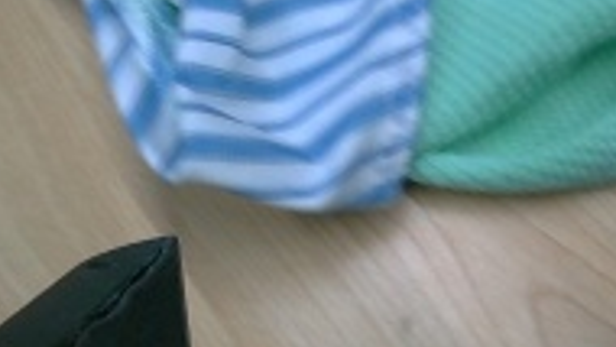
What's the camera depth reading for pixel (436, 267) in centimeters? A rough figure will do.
~14 cm.

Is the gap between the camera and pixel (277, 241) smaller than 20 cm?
Yes.

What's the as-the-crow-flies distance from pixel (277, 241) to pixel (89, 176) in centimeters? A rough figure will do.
~4 cm.

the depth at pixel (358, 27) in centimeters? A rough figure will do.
~14 cm.

